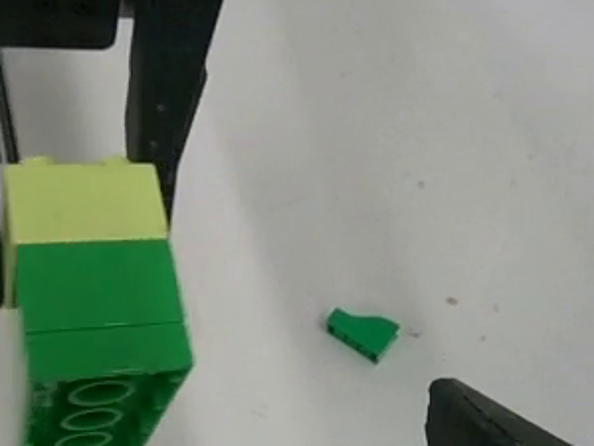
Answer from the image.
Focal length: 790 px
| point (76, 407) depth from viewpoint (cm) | 15 |
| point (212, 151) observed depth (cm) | 46 |
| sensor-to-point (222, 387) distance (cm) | 39 |
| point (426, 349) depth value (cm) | 40 |
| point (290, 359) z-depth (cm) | 40 |
